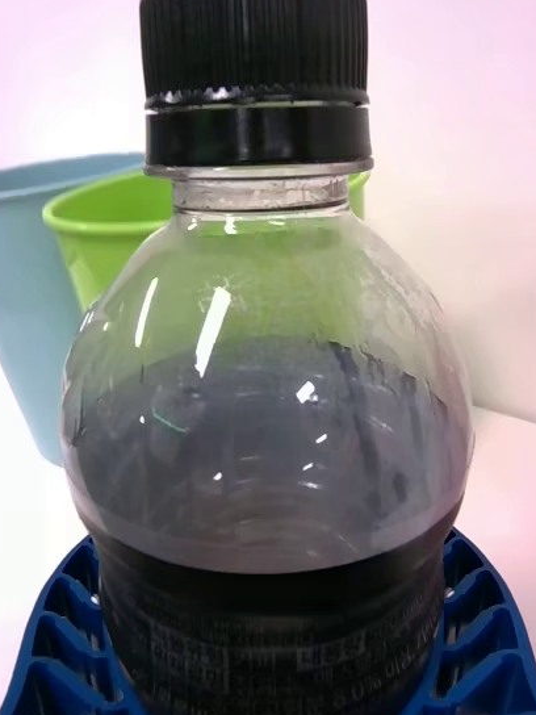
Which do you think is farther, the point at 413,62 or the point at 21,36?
the point at 21,36

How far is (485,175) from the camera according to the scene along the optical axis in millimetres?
352

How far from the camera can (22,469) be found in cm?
43.2

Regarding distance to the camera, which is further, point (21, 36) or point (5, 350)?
point (21, 36)

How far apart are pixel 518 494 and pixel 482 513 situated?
0.03 meters

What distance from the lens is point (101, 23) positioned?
1.639 feet

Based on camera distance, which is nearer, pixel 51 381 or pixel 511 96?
pixel 511 96

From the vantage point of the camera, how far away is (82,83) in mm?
556

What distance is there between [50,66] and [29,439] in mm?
420

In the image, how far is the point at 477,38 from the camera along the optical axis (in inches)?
12.46

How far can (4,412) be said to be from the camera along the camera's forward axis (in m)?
0.52

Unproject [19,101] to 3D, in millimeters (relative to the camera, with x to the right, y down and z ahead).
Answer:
(-317, -326, 646)

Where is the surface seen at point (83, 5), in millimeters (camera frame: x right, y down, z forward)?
(-184, -351, 503)

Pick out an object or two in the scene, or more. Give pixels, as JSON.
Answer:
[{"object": "bottle", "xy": [268, 422]}]

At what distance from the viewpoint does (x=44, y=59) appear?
579 mm

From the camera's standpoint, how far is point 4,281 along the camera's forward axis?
33.4cm

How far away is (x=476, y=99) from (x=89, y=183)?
0.830 ft

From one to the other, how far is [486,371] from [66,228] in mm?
340
